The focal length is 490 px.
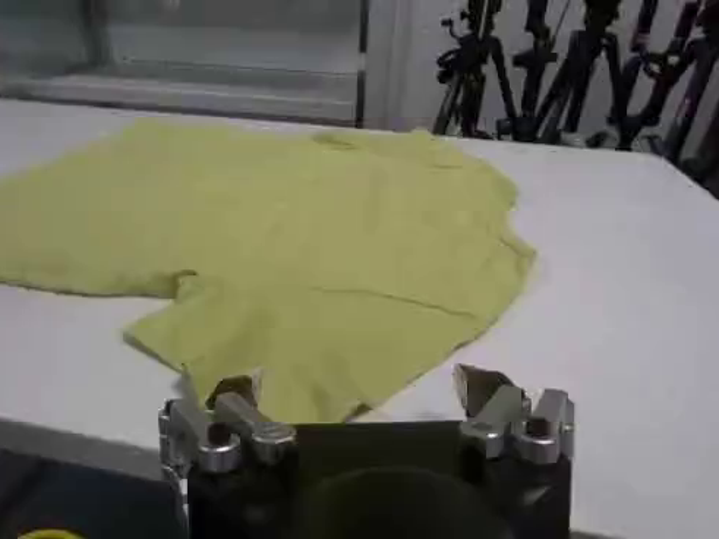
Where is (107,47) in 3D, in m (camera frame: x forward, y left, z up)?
(1.552, 0.814, 0.715)

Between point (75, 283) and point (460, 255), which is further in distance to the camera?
point (460, 255)

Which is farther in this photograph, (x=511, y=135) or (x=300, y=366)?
(x=511, y=135)

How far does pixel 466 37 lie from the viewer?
3.895 feet

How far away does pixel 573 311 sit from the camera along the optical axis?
33.5 centimetres

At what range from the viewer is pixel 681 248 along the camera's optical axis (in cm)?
42.7

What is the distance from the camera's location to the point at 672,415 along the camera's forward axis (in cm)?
25.5

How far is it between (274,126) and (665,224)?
0.51 metres

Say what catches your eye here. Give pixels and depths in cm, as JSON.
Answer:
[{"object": "shirt", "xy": [271, 242], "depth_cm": 40.0}]

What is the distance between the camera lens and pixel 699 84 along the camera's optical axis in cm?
112.4

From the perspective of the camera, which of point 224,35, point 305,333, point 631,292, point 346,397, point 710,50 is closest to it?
point 346,397

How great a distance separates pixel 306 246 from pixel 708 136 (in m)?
1.13

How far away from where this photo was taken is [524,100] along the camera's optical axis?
1.21 m

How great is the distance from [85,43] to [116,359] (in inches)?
63.53

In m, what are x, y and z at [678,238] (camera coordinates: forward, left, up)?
(0.445, -0.292, 0.029)

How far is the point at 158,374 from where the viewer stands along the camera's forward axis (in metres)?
0.26

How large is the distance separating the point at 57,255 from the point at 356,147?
0.38 m

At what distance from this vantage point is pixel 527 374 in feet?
0.91
